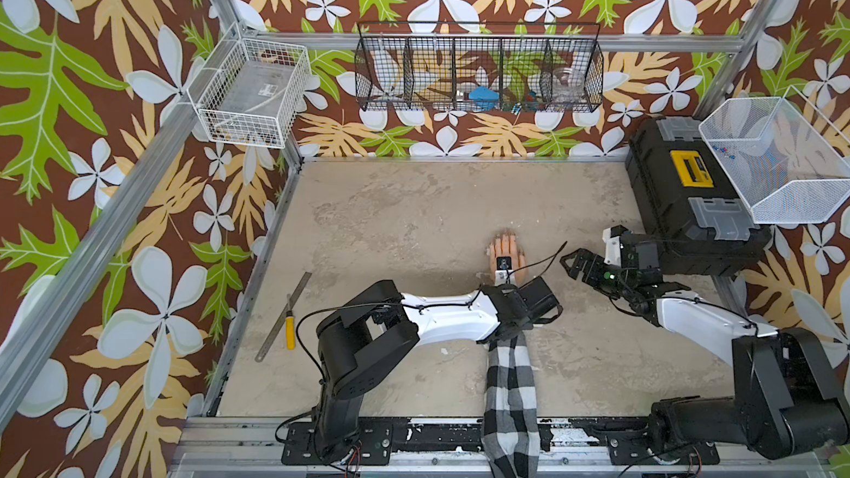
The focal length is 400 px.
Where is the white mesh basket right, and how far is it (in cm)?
(783, 161), 84.5 cm
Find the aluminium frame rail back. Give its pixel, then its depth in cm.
(329, 41), 93.7 cm
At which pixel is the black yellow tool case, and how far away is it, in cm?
(695, 221), 86.9 cm
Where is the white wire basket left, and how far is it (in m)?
(249, 91), 0.869 m
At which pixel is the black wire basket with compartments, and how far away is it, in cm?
(439, 66), 100.1 cm
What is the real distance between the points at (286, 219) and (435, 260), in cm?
44.5
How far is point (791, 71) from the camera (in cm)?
82.9
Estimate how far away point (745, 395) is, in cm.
46.1
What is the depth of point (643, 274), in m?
0.721
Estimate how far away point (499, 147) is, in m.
1.251
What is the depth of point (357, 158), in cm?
127.4
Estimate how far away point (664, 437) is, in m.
0.672
